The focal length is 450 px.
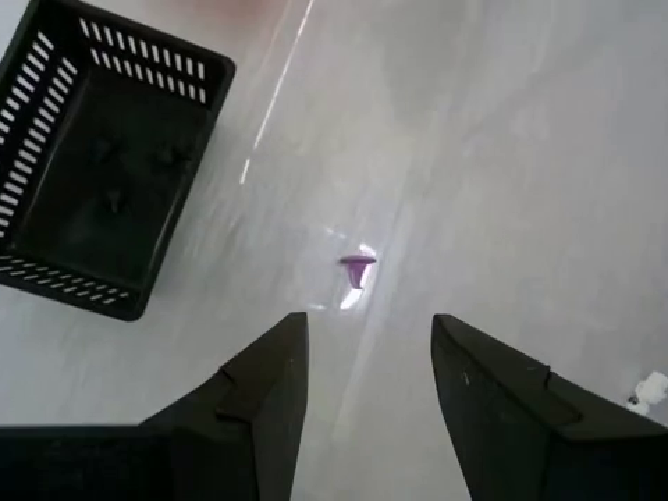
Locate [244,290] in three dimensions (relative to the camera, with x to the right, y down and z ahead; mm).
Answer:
(-59, 26, 294)

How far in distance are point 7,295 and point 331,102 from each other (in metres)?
0.242

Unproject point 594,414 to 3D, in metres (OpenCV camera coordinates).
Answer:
(0.036, 0.022, 0.061)

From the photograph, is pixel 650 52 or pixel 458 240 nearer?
pixel 458 240

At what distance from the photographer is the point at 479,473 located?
80 millimetres

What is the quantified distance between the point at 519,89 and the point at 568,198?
0.300ft

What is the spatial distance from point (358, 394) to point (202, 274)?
0.129m

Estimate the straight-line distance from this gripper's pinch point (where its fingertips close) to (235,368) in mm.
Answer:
43

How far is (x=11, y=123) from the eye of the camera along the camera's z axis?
24.5 centimetres

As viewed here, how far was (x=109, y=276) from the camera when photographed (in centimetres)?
27.5

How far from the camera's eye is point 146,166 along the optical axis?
0.287 meters

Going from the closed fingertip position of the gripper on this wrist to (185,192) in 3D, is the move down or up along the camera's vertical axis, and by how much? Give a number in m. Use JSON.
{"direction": "up", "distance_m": 0.051}

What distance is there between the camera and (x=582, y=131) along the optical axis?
353mm

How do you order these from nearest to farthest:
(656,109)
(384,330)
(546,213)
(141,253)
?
1. (141,253)
2. (384,330)
3. (546,213)
4. (656,109)

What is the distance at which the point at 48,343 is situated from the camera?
26.9 centimetres

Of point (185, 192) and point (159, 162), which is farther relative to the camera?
point (159, 162)

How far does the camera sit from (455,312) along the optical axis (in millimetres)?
317

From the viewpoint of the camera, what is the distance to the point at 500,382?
0.072 m

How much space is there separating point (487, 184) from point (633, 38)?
18.9cm

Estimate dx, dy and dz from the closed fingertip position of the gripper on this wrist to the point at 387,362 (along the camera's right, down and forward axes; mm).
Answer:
(27, 55, 194)

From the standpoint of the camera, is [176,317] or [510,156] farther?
[510,156]

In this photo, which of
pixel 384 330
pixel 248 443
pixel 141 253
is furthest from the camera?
pixel 384 330

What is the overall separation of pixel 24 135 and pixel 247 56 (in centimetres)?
14.8

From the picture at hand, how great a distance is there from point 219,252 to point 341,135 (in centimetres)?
11.7

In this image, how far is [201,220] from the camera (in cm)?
29.4

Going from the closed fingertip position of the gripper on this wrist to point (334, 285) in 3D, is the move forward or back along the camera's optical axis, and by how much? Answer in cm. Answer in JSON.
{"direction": "forward", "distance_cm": 19.5}

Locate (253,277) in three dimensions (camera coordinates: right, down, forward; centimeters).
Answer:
(-5.3, 1.8, 29.6)
